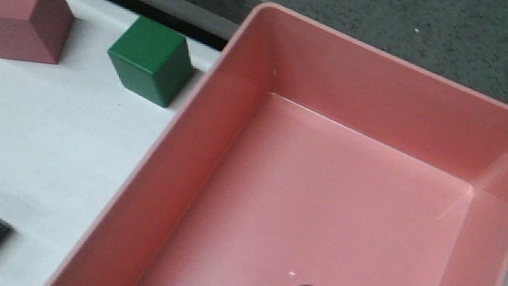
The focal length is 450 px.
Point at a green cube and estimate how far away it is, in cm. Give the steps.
Location: (149, 56)
Endpoints: (129, 89), (175, 31)
Size in pixels = √((175 - 129)² + (89 - 31)²) = 74 px
Actual size ≈ 6.9 cm
Depth = focal length × actual size / size in pixels = 450 × 6.9 / 74 = 42.0 cm
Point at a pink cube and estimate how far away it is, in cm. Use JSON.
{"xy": [35, 18], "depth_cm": 38.8}
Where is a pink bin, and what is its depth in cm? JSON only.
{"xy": [320, 161], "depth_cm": 41.2}
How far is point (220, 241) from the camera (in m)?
0.376
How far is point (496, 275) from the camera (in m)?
0.287
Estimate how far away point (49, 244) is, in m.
0.365
